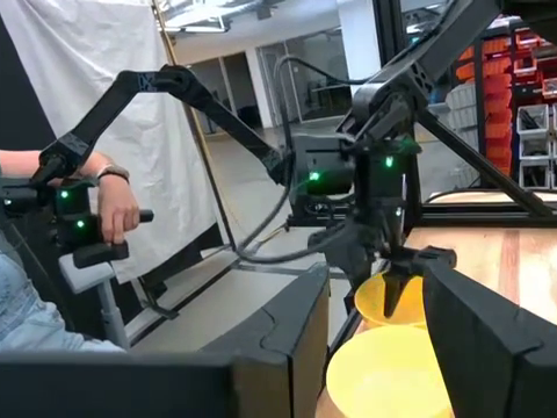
[request] Report the yellow bowl at [383, 377]'s offset above or below the gripper's aim line in the end effector's frame. (in inches) A rough figure will do.
[reply] down 9 inches
[request] Can you see if the yellow bowl at [383, 377] is left of the fingertips? Answer yes or no.
[reply] no
[request] Tell me the along-axis distance from the gripper's tips to the yellow bowl at [383, 377]. (in inches) A rough figure will do.
[reply] 8 inches
